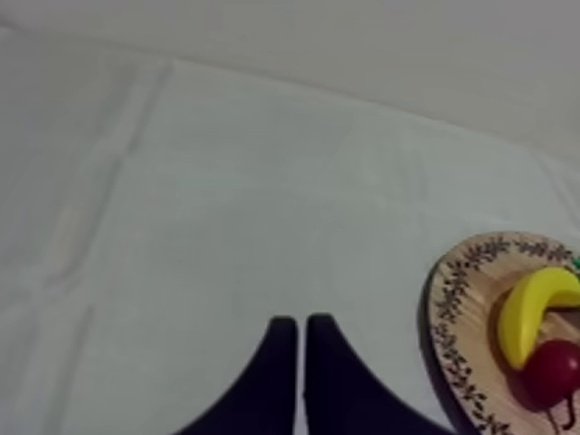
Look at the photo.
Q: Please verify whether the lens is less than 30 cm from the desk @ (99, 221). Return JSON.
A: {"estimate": false}
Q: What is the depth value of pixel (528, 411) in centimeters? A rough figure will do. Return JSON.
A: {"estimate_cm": 35}
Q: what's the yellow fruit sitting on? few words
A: a round plate
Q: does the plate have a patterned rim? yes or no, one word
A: yes
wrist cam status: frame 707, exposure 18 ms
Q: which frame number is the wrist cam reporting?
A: The wrist cam is reporting frame 707.
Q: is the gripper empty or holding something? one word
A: empty
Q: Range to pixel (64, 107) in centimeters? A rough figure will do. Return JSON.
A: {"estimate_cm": 51}
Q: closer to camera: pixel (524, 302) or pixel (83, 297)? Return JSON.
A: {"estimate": "pixel (83, 297)"}
